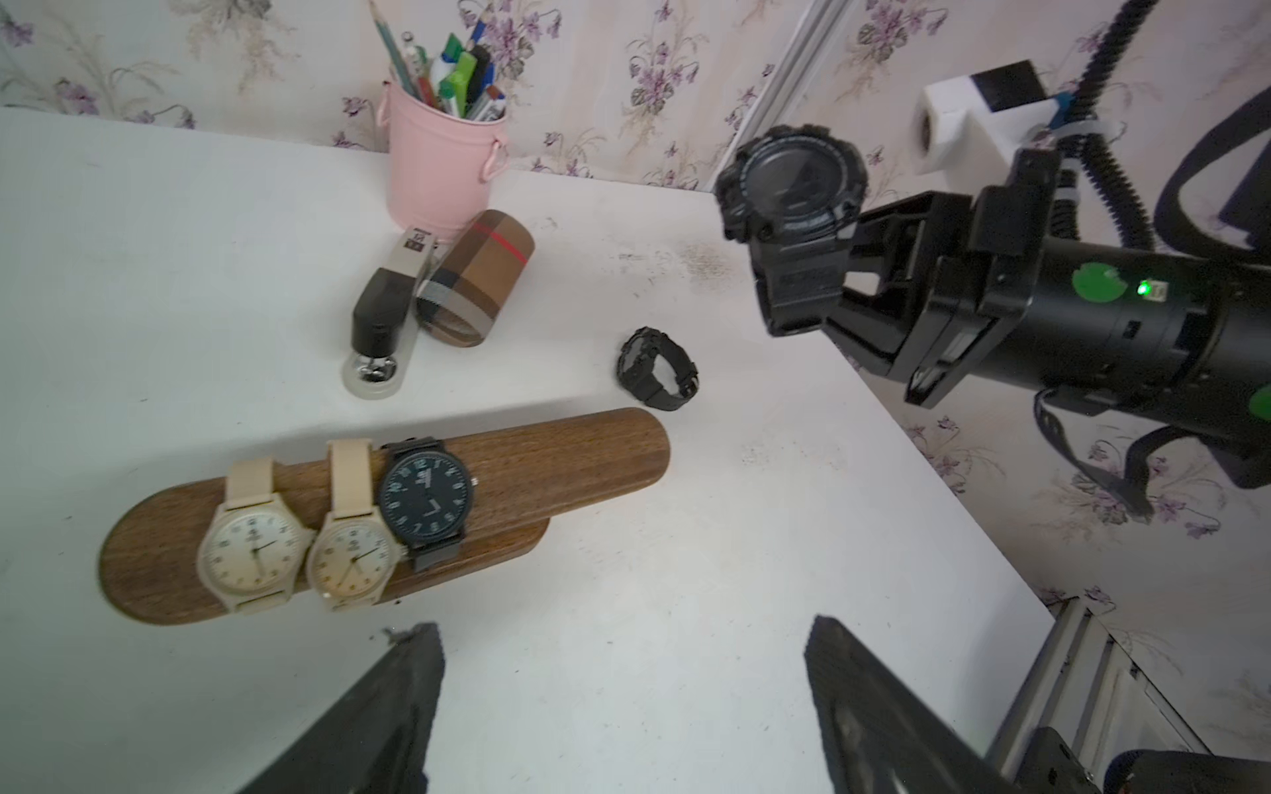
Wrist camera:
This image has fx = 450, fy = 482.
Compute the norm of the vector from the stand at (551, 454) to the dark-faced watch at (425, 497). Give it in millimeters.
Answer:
68 mm.
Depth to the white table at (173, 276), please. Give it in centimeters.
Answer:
30.8 cm.
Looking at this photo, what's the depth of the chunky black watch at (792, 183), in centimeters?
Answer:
16.3 cm.
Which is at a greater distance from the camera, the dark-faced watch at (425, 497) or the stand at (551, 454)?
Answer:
The stand.
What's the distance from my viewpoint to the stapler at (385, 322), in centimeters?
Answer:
28.4 cm.
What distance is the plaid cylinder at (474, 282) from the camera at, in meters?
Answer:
0.369 m.
